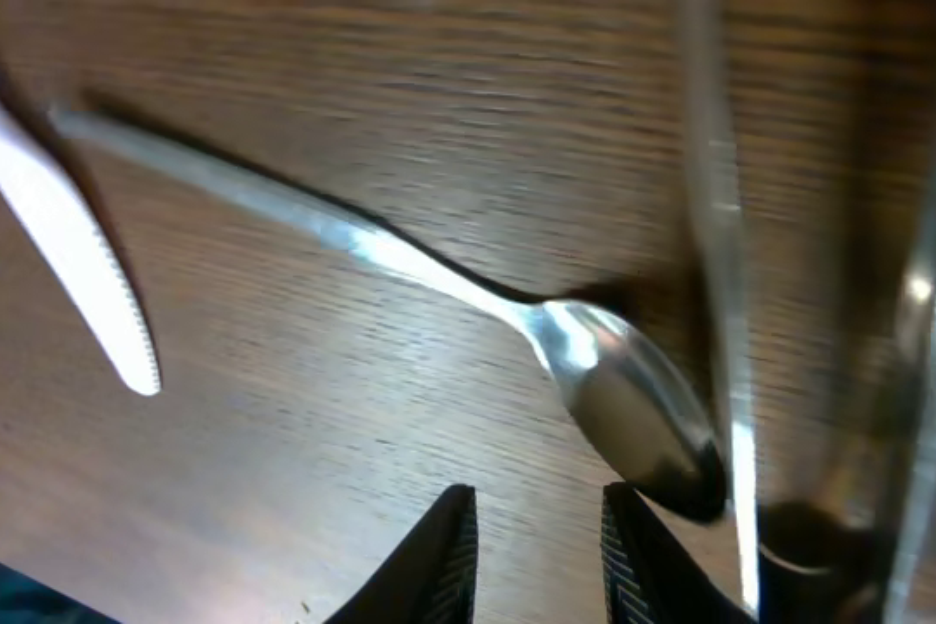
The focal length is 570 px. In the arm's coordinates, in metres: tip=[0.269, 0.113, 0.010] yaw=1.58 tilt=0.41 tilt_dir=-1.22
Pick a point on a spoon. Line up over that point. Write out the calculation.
Spoon: at (630, 397)
Going straight down, the gripper lands at: (577, 434)
Error right in the picture ≈ 0.010 m
Error up in the picture ≈ 0.013 m
Picture right, in the arm's axes = (cos(yaw), sin(yaw)) = (cos(1.58), sin(1.58)) = (-0.009, 1.000)
Picture up, in the arm's axes = (-sin(yaw), cos(yaw)) = (-1.000, -0.009)
Move = error right * picture right + error up * picture up = 0.010 * (-0.009, 1.000) + 0.013 * (-1.000, -0.009) = (-0.013, 0.010) m
Goal = tip + move = (0.269, 0.113) + (-0.013, 0.010) = (0.256, 0.123) m
Distance to move = sqrt((-0.013)^2 + 0.010^2) = 0.016 m
Lined up already (within 0.02 m)? 0.016 < 0.02, so yes
